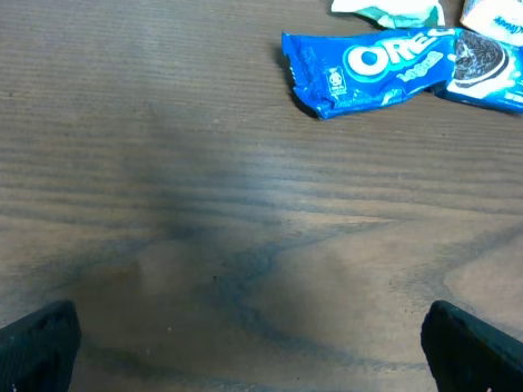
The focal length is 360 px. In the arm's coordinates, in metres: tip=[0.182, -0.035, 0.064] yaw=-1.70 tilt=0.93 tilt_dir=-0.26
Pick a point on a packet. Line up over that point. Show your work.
Packet: pixel (403, 9)
Spot straight below the gripper: (216, 342)
Gap right in the picture ≈ 0.119 m
Gap up in the picture ≈ 0.217 m
Picture right, in the arm's axes = (cos(yaw), sin(yaw)) = (cos(-1.70), sin(-1.70)) = (-0.129, -0.992)
Picture up, in the arm's axes = (-sin(yaw), cos(yaw)) = (0.992, -0.129)
Move = gap right · picture right + gap up · picture up = 0.119 · (-0.129, -0.992) + 0.217 · (0.992, -0.129) = (0.200, -0.146) m
New position = tip + move = (0.182, -0.035) + (0.200, -0.146) = (0.382, -0.181) m
Length of the move = √(0.200² + (-0.146)²) = 0.248 m
Lined up before moving (within 0.02 m)? 0.248 ≥ 0.02, so no
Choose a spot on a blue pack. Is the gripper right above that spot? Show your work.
Blue pack: pixel (363, 72)
Spot straight below the gripper: (216, 342)
Gap right in the picture ≈ 0.078 m
Gap up in the picture ≈ 0.149 m
Picture right, in the arm's axes = (cos(yaw), sin(yaw)) = (cos(-1.70), sin(-1.70)) = (-0.129, -0.992)
Picture up, in the arm's axes = (-sin(yaw), cos(yaw)) = (0.992, -0.129)
Move = gap right · picture right + gap up · picture up = 0.078 · (-0.129, -0.992) + 0.149 · (0.992, -0.129) = (0.138, -0.097) m
New position = tip + move = (0.182, -0.035) + (0.138, -0.097) = (0.320, -0.132) m
Length of the move = √(0.138² + (-0.097)²) = 0.169 m
Lined up (within 0.02 m)? 0.169 ≥ 0.02, so no
